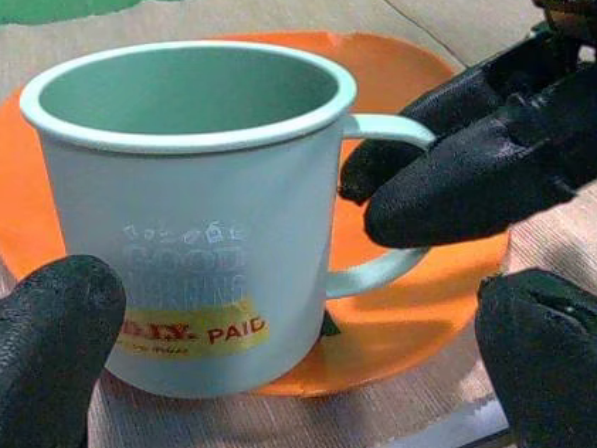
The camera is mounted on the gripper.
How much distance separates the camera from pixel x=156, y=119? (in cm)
17.4 cm
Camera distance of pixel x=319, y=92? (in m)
0.155 m
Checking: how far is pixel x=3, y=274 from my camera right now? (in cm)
21.6 cm
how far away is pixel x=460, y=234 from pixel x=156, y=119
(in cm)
9.4 cm
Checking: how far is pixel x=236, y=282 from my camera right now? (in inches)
5.3 in
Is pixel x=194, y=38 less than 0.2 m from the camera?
no
